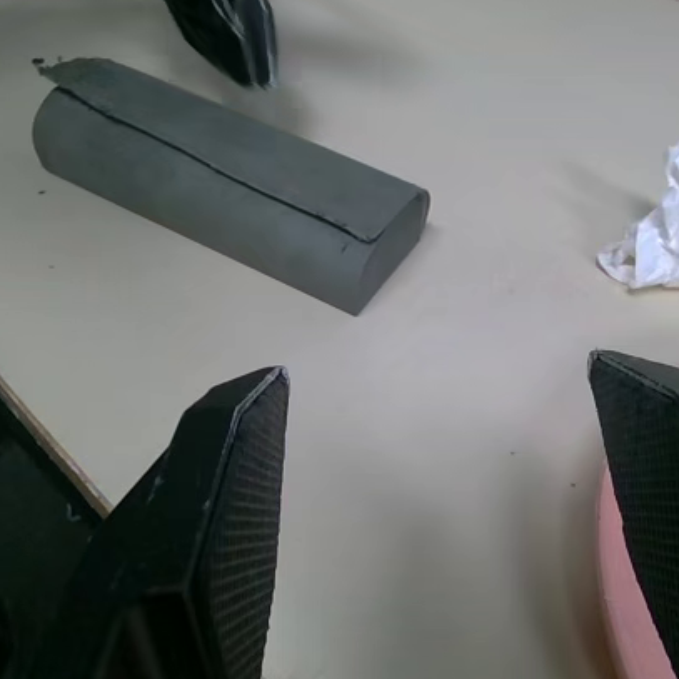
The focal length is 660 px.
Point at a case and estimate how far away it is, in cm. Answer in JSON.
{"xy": [224, 181], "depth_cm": 23.7}
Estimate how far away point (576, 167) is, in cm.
34.0
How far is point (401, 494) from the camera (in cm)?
19.1
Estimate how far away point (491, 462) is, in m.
0.20
